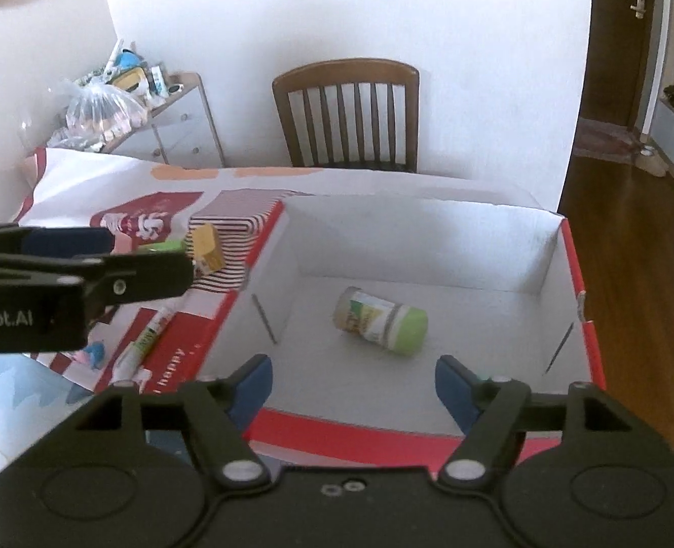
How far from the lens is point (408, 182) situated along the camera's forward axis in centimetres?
54.9

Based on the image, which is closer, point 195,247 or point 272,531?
point 272,531

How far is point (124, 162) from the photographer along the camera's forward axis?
2.511 ft

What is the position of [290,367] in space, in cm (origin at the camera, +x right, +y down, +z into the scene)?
(-4.6, 9.1, 35.6)

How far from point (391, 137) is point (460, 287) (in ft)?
3.00

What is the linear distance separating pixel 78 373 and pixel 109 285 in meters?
0.39

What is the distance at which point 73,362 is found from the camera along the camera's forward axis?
39.3 centimetres

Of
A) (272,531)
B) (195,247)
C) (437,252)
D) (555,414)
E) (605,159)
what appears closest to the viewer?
(272,531)

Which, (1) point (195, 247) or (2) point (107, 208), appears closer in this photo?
(1) point (195, 247)

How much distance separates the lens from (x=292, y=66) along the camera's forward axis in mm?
1095

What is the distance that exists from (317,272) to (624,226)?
1806 mm

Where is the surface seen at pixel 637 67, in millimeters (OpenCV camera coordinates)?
(2169, -1525, 1777)

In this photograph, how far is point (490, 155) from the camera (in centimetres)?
115.9

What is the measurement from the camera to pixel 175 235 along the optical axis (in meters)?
0.54

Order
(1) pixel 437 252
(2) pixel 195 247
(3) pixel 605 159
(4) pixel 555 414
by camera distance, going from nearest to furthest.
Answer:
(4) pixel 555 414
(1) pixel 437 252
(2) pixel 195 247
(3) pixel 605 159

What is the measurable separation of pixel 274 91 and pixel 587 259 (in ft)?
4.62

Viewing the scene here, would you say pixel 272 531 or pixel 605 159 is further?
pixel 605 159

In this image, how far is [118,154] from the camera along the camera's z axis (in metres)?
0.88

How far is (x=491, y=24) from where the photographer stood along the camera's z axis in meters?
0.84

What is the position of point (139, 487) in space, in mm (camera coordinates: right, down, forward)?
(-32, 34, 48)

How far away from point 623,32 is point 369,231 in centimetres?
285.3

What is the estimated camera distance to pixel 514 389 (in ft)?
0.28

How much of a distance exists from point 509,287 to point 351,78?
92.5 centimetres
